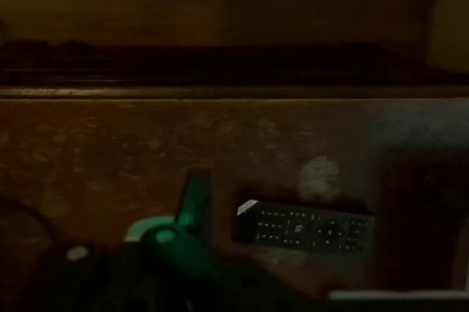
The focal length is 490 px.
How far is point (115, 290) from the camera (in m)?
0.110
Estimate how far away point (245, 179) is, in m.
0.566
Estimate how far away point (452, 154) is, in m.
0.576
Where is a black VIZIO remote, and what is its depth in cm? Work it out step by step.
Position in the image: (274, 224)
Endpoints: (235, 219), (370, 236)
Size in the image = √((370 - 235)² + (236 - 219)²) = 136 px
True size ≈ 15.7 cm
Depth = focal length × true size / size in the image = 490 × 15.7 / 136 = 56.6 cm
